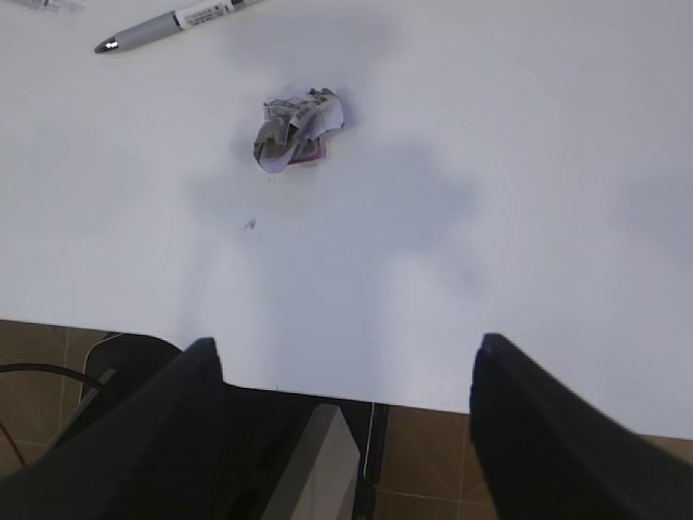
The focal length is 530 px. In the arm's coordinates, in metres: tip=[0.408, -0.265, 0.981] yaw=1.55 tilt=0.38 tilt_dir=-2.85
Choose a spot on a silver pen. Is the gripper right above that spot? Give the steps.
Silver pen: at (169, 24)
Going straight down, the gripper lands at: (376, 259)
Error right in the image: about -0.124 m
Error up in the image: about 0.139 m
Image right, in the arm's axes = (cos(yaw), sin(yaw)) = (cos(1.55), sin(1.55)) = (0.021, 1.000)
Image up, in the arm's axes = (-sin(yaw), cos(yaw)) = (-1.000, 0.021)
Move = error right * image right + error up * image up = -0.124 * (0.021, 1.000) + 0.139 * (-1.000, 0.021) = (-0.142, -0.121) m
Target = tip + move = (0.408, -0.265) + (-0.142, -0.121) = (0.266, -0.386) m
Distance to move = sqrt((-0.142)^2 + (-0.121)^2) = 0.187 m
Lined up (within 0.02 m)? 0.187 >= 0.02, so no
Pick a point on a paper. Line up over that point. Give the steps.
Paper: at (297, 119)
Going straight down, the gripper lands at: (376, 259)
Error right in the image: about -0.043 m
Error up in the image: about 0.079 m
Image right, in the arm's axes = (cos(yaw), sin(yaw)) = (cos(1.55), sin(1.55)) = (0.021, 1.000)
Image up, in the arm's axes = (-sin(yaw), cos(yaw)) = (-1.000, 0.021)
Move = error right * image right + error up * image up = -0.043 * (0.021, 1.000) + 0.079 * (-1.000, 0.021) = (-0.080, -0.041) m
Target = tip + move = (0.408, -0.265) + (-0.080, -0.041) = (0.328, -0.306) m
Distance to move = sqrt((-0.080)^2 + (-0.041)^2) = 0.090 m
Lined up to begin with (within 0.02 m)? 0.090 >= 0.02, so no
